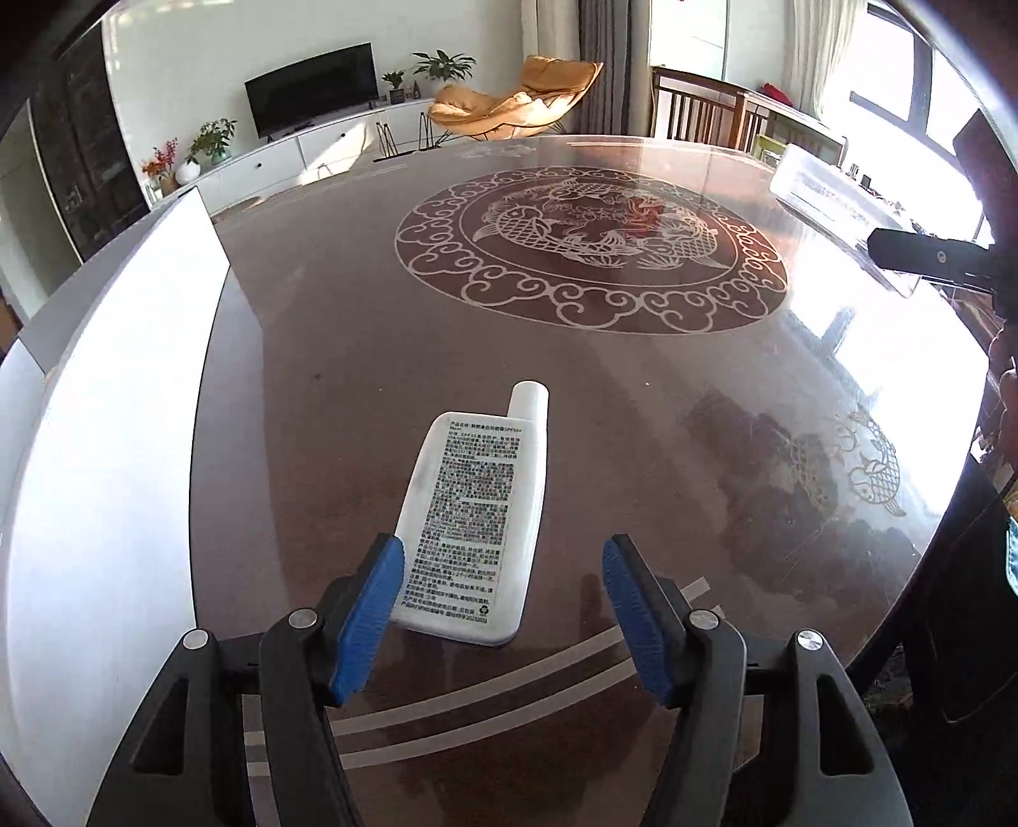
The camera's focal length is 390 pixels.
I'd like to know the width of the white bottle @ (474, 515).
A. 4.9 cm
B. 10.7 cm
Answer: A. 4.9 cm
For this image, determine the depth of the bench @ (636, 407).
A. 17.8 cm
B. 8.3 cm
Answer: A. 17.8 cm
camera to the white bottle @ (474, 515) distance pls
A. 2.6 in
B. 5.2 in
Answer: B. 5.2 in
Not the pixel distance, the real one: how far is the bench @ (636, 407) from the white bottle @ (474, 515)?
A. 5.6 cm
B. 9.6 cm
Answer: B. 9.6 cm
